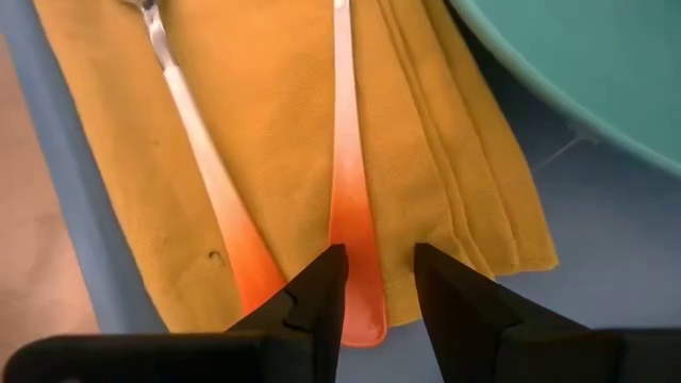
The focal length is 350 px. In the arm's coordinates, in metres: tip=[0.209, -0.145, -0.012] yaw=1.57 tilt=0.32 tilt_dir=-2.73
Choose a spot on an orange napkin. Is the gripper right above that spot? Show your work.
Orange napkin: pixel (266, 127)
Spot straight below the gripper: (375, 251)
Gap right in the picture ≈ -0.038 m
Gap up in the picture ≈ 0.043 m
Picture right, in the arm's axes = (cos(yaw), sin(yaw)) = (cos(1.57), sin(1.57)) = (0.001, 1.000)
Picture up, in the arm's axes = (-sin(yaw), cos(yaw)) = (-1.000, 0.001)
Move = gap right * picture right + gap up * picture up = -0.038 * (0.001, 1.000) + 0.043 * (-1.000, 0.001) = (-0.043, -0.038) m
Goal = tip + move = (0.209, -0.145) + (-0.043, -0.038) = (0.166, -0.183) m
Length of the move = sqrt((-0.043)^2 + (-0.038)^2) = 0.057 m
Lined up (within 0.02 m)? 0.057 >= 0.02, so no
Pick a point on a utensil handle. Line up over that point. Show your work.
Utensil handle: pixel (348, 192)
Spot straight below the gripper: (375, 251)
Gap right in the picture ≈ -0.009 m
Gap up in the picture ≈ 0.020 m
Picture right, in the arm's axes = (cos(yaw), sin(yaw)) = (cos(1.57), sin(1.57)) = (0.001, 1.000)
Picture up, in the arm's axes = (-sin(yaw), cos(yaw)) = (-1.000, 0.001)
Move = gap right * picture right + gap up * picture up = -0.009 * (0.001, 1.000) + 0.020 * (-1.000, 0.001) = (-0.020, -0.009) m
Goal = tip + move = (0.209, -0.145) + (-0.020, -0.009) = (0.189, -0.154) m
Length of the move = sqrt((-0.020)^2 + (-0.009)^2) = 0.022 m
Already lined up (within 0.02 m)? 0.022 >= 0.02, so no
